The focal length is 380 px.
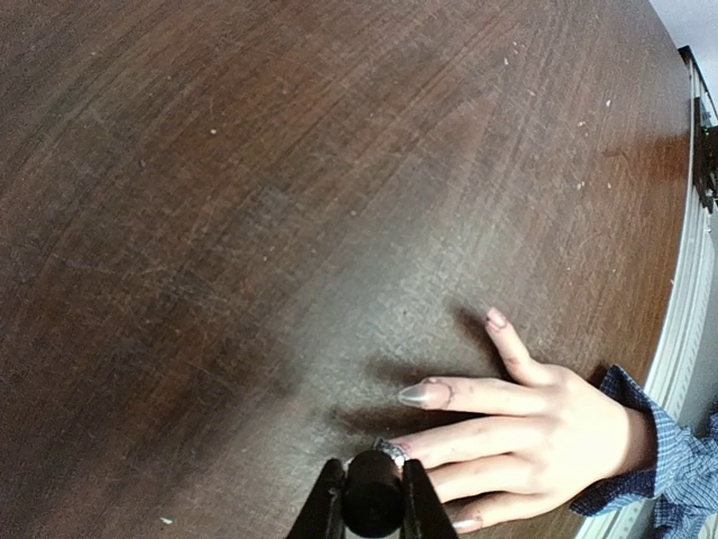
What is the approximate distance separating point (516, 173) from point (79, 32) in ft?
0.712

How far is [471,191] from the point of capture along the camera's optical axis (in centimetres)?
17.2

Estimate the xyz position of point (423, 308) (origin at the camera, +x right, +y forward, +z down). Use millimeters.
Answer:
(23, 160, 12)

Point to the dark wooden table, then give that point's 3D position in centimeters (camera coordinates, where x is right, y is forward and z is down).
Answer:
(224, 225), at (-5.0, 12.5, -2.0)

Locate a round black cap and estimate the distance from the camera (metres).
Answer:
[373, 508], 0.072 metres

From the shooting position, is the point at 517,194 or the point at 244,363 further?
the point at 517,194

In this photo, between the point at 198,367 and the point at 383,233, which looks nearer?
the point at 198,367

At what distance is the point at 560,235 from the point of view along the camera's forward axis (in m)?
0.202

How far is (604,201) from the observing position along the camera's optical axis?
228 mm

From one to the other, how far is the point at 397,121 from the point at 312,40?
0.171ft

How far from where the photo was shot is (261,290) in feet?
0.429

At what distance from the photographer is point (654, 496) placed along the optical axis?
160 millimetres

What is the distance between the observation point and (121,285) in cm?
10.9

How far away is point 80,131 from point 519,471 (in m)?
0.229

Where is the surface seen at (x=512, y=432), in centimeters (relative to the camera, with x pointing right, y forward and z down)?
(6.4, 15.1, 6.7)

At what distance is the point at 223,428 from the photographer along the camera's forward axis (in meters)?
0.124

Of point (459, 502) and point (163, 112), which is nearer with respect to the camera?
point (163, 112)

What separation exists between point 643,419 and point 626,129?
23.1 centimetres

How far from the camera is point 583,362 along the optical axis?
8.48 inches
